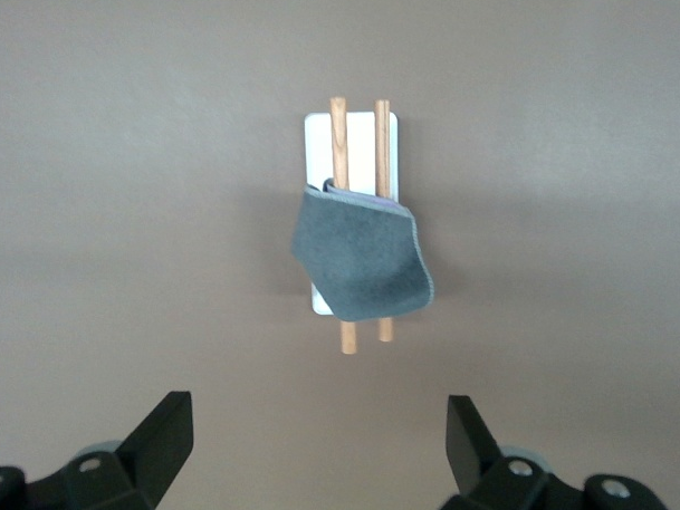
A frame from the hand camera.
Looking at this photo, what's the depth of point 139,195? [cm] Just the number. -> 51.2
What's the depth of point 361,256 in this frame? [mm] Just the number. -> 405
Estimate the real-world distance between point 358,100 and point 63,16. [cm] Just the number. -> 33.3
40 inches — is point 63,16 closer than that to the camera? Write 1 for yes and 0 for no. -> 1
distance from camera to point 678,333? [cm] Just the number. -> 56.2
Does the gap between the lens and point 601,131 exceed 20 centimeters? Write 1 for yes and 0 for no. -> 1
